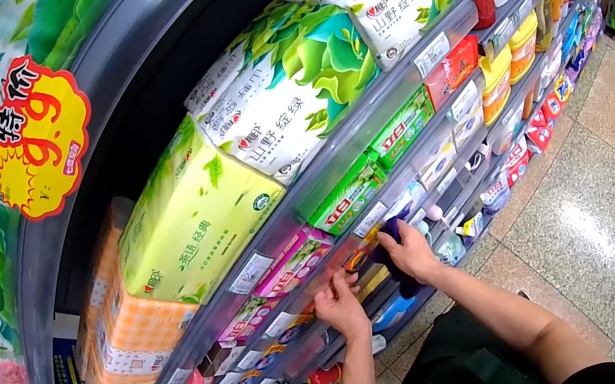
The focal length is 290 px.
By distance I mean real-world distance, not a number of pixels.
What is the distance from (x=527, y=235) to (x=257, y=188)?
1.336 metres

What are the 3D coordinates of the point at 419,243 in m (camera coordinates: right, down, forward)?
(0.167, 0.077, 0.403)

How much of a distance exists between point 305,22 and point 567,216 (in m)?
1.450

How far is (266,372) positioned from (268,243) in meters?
0.487

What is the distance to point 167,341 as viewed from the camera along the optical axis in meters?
0.290

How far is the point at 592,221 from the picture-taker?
0.857 metres

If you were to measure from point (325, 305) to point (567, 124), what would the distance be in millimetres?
1594

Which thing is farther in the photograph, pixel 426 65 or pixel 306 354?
pixel 306 354

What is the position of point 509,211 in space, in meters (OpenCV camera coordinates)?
(0.945, 0.079, 1.111)

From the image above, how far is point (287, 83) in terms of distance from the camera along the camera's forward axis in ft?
0.701

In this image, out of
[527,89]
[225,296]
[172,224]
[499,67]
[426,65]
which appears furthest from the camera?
[527,89]

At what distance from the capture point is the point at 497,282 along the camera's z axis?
105.6 cm

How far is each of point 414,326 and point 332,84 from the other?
4.249 feet

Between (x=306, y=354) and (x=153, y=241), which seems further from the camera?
(x=306, y=354)

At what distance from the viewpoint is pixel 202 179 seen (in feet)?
0.715

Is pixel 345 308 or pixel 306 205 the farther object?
pixel 345 308

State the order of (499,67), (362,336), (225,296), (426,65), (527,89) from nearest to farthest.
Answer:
1. (426,65)
2. (225,296)
3. (362,336)
4. (499,67)
5. (527,89)

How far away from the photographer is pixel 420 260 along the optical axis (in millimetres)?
385

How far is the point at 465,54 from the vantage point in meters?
0.333

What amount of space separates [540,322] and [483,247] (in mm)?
1046

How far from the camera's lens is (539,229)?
1.013 meters

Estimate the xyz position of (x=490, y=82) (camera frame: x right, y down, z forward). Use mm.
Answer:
(350, -227, 455)

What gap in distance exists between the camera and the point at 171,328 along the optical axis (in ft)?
0.927
